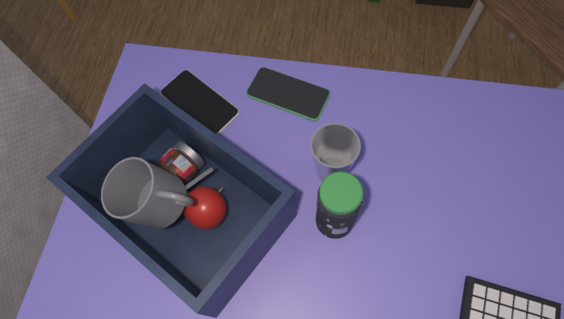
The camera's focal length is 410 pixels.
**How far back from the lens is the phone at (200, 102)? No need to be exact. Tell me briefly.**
Depth: 76 cm.

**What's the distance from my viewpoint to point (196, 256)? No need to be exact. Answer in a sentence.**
Point (196, 256) sits about 65 cm away.

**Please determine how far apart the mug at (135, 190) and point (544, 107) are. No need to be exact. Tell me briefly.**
Looks like 71 cm.

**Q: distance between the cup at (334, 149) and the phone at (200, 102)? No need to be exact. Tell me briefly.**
Roughly 27 cm.

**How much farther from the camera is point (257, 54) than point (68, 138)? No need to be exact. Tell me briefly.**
Just about 64 cm.

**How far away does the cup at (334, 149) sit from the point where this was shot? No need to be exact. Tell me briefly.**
68 cm, roughly.

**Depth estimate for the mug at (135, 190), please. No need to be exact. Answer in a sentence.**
It's 62 cm away.

